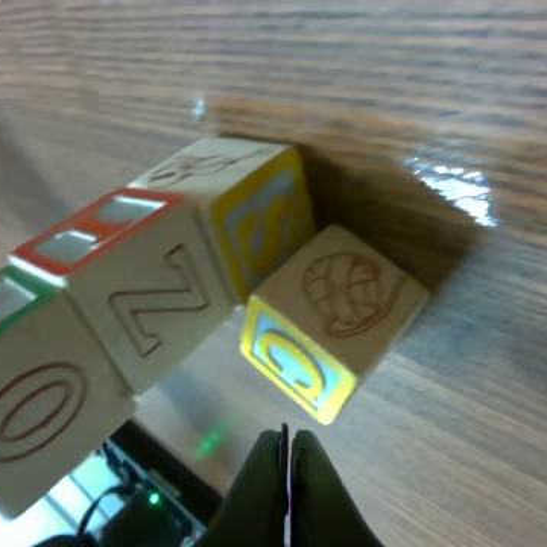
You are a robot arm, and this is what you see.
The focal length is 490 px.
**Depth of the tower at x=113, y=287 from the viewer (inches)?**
3.6 inches

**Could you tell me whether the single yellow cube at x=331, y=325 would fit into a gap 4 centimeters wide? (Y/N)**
Y

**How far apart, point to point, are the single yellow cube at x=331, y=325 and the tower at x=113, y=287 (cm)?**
4.4 centimeters

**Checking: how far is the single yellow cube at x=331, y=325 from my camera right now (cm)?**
10.3 centimeters

